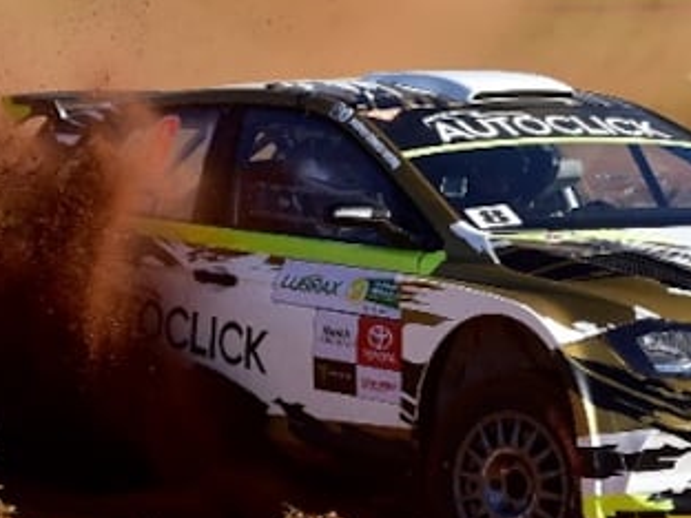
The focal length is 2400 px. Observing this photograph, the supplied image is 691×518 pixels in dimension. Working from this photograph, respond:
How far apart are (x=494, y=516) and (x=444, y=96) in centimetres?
192

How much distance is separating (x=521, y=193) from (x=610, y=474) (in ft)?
4.52

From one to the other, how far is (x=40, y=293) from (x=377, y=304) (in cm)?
178

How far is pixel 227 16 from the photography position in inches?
862

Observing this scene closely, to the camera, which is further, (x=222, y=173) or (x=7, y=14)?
(x=7, y=14)

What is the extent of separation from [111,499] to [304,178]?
1.43m

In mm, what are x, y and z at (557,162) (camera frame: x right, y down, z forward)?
(743, -339, 8400)

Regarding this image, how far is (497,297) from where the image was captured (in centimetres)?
753

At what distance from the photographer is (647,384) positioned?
7.15 m

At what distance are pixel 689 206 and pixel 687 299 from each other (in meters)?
1.18

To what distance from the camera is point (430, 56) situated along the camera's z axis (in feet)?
75.1

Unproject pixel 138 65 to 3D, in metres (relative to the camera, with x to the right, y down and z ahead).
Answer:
(-1.62, -1.52, 18.77)

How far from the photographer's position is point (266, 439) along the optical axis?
28.0 ft

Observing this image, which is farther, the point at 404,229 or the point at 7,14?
the point at 7,14

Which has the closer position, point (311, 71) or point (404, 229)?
point (404, 229)

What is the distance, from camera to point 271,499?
862 centimetres

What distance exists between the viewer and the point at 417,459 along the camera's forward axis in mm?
7893

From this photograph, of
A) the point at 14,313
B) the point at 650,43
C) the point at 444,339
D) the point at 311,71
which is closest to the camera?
the point at 444,339

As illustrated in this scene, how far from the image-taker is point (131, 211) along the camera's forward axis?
920 cm

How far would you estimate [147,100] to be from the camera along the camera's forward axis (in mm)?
9456

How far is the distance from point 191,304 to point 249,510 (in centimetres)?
80

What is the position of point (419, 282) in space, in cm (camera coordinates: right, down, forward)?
(24, 8, 785)

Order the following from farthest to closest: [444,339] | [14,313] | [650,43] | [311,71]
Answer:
1. [650,43]
2. [311,71]
3. [14,313]
4. [444,339]
